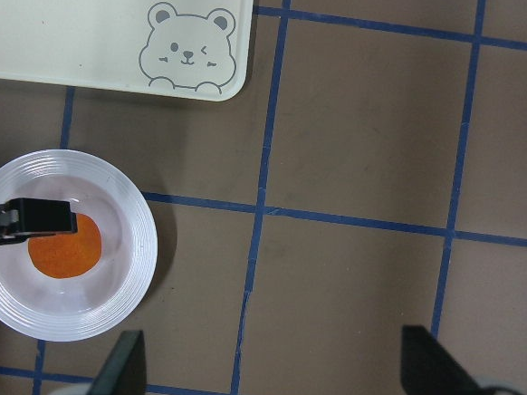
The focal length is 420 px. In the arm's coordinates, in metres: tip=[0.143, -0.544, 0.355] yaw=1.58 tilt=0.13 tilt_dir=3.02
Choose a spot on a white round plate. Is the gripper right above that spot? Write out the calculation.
White round plate: at (49, 308)
Going straight down, the gripper lands at: (245, 239)
Error right in the image ≈ -0.232 m
Error up in the image ≈ -0.076 m
Image right, in the arm's axes = (cos(yaw), sin(yaw)) = (cos(1.58), sin(1.58)) = (-0.009, 1.000)
Image up, in the arm's axes = (-sin(yaw), cos(yaw)) = (-1.000, -0.009)
Move = error right × image right + error up × image up = -0.232 × (-0.009, 1.000) + (-0.076) × (-1.000, -0.009) = (0.078, -0.231) m
New position = tip + move = (0.143, -0.544) + (0.078, -0.231) = (0.221, -0.775) m
Length of the move = √(0.078² + (-0.231)²) = 0.244 m
Lined up (within 0.02 m)? 0.244 ≥ 0.02, so no
